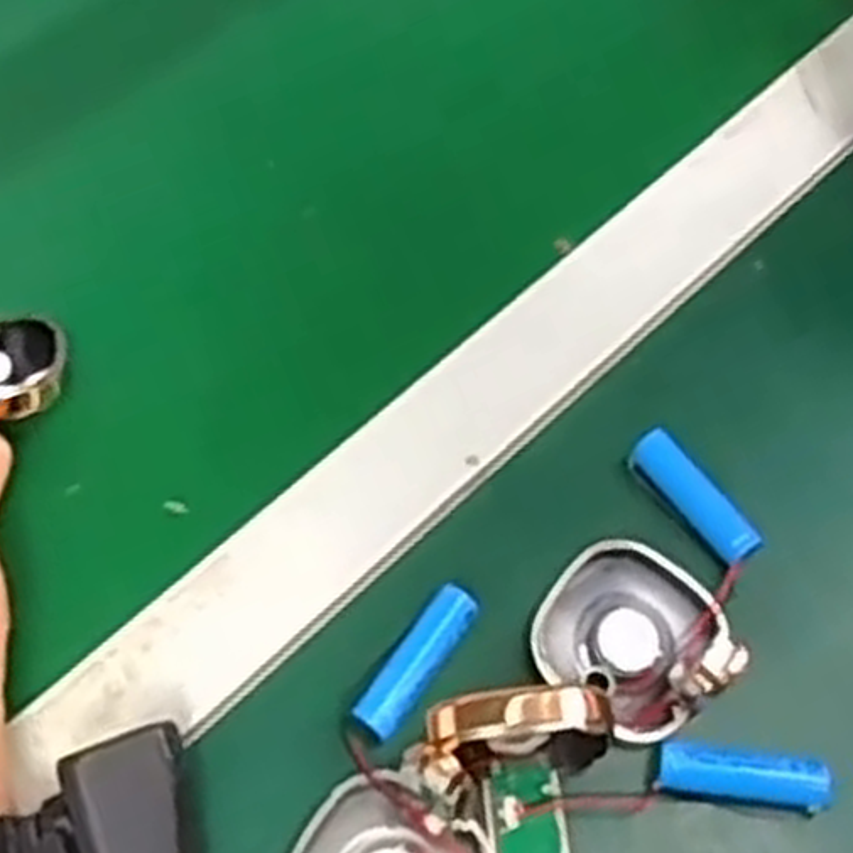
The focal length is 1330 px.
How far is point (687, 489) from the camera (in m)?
0.432
